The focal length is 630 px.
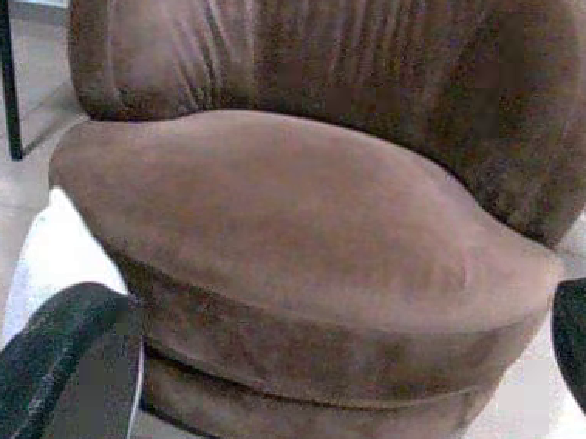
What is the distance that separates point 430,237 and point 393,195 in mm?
98

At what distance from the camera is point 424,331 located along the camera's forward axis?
739mm

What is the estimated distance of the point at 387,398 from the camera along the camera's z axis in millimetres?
787

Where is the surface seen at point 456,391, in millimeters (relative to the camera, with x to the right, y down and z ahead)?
(219, 231, 821)

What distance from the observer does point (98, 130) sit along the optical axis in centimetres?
97.9

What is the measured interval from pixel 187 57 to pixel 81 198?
332 millimetres

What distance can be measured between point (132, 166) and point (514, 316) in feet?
1.79

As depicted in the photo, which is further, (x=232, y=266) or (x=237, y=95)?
(x=237, y=95)

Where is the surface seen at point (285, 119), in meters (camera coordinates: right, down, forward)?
(-0.013, -0.171, 1.104)

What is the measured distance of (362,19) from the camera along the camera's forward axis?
1.06m

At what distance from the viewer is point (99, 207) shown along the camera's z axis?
2.659 feet

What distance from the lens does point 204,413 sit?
87.1 cm

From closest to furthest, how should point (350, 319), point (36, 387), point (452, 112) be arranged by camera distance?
1. point (36, 387)
2. point (350, 319)
3. point (452, 112)

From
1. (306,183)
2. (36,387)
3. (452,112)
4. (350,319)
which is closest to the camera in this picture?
(36,387)

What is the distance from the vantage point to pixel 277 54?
109.7 cm

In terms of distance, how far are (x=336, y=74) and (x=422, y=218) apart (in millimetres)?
358

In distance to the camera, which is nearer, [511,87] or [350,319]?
[350,319]

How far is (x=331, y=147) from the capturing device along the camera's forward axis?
993 mm

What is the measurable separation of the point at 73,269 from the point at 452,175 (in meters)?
0.63

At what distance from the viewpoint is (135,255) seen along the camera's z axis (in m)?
0.77

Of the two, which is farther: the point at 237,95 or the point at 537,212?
the point at 237,95

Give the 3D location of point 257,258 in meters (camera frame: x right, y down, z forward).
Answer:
(-0.042, 0.048, 0.744)

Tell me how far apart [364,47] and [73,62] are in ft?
1.53
